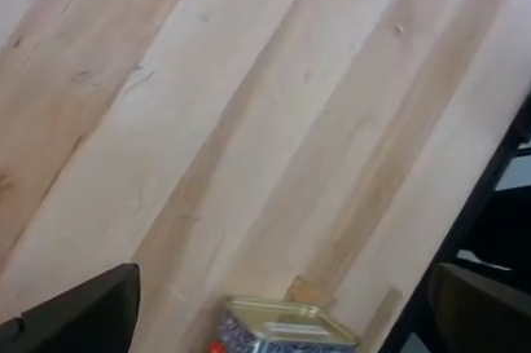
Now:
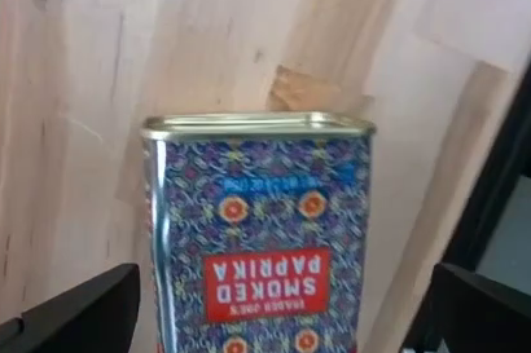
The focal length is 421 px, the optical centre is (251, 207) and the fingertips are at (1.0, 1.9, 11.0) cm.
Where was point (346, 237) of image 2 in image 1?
out of view
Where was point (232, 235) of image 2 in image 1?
out of view
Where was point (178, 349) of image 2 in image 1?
out of view
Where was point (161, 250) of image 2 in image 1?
out of view
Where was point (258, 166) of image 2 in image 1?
out of view
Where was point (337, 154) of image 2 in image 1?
out of view
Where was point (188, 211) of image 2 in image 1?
out of view
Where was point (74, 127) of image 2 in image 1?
[174, 294]
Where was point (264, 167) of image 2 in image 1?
out of view
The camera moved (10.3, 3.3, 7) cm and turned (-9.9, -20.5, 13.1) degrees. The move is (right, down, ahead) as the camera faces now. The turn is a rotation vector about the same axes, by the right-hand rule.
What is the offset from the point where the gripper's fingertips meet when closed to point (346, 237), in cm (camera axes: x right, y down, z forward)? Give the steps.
Same point in image 1: out of view, so can't triangulate
Depth ≈ 12.5 cm
Right of the camera = (x - centre x) · depth / focal length = (346 - 251) · 12.5 / 421 = 2.8 cm
Down from the camera = (y - centre y) · depth / focal length = (237 - 207) · 12.5 / 421 = 0.9 cm
From the fingertips = (right, down, depth) - fingertips = (2.8, 0.9, 12.5) - (1.0, 1.9, 11.0) = (1.8, -1.0, 1.5) cm
If I closed now, would that point be between the fingertips? no
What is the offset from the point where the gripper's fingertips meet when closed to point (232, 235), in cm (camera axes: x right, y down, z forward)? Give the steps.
Same point in image 1: out of view, so can't triangulate
Depth ≈ 11.7 cm
Right of the camera = (x - centre x) · depth / focal length = (232 - 251) · 11.7 / 421 = -0.5 cm
Down from the camera = (y - centre y) · depth / focal length = (235 - 207) · 11.7 / 421 = 0.8 cm
From the fingertips = (right, down, depth) - fingertips = (-0.5, 0.8, 11.7) - (1.0, 1.9, 11.0) = (-1.5, -1.1, 0.7) cm
If I closed now, would that point be between the fingertips? maybe
